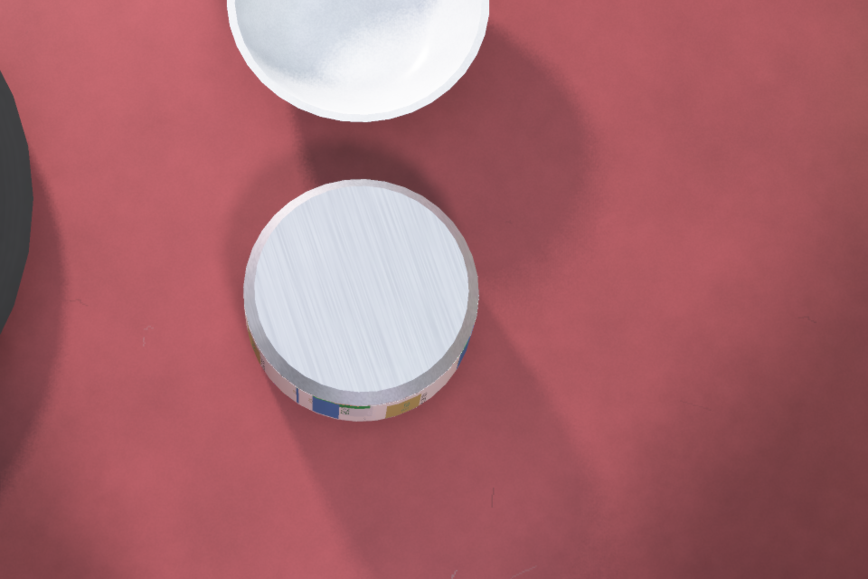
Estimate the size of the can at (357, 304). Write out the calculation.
Real size ≈ 8.8 cm
Edges: (324, 415), (393, 185)
Size in the image = √((393 − 324)² + (415 − 185)²) = 240 px
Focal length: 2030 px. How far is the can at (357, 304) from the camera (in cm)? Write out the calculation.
Distance from the camera = focal length × real size ÷ size in the image = 2030 × 8.8 ÷ 240 = 74.4 cm
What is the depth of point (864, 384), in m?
0.768
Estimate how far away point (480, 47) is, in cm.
79.7
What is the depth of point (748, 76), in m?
0.800
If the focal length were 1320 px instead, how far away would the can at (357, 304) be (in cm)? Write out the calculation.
Distance from the camera = focal length × real size ÷ size in the image = 1320 × 8.8 ÷ 240 = 48.4 cm
